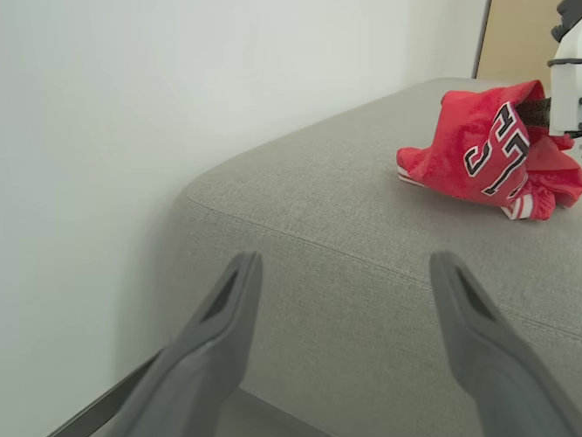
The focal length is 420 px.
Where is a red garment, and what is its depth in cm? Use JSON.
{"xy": [441, 152], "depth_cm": 37.4}
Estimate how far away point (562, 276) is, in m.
0.348
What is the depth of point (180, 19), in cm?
48.0
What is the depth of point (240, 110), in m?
0.608
